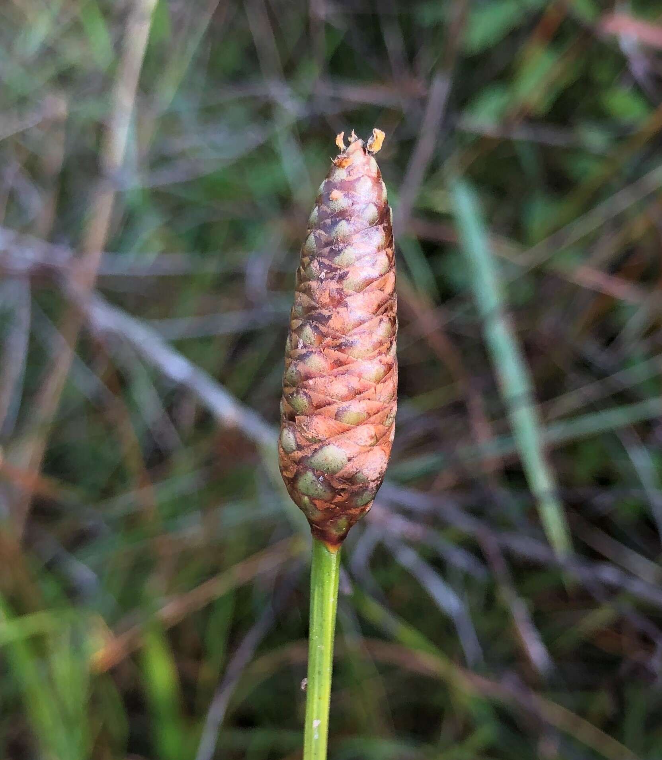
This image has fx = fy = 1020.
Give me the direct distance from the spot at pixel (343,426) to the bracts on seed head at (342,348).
0.6 cm.

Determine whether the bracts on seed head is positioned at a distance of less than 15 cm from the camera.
Yes.

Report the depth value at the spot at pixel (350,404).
6.9 cm.

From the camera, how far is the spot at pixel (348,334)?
6.8 cm.

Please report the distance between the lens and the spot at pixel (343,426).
7.0 cm.

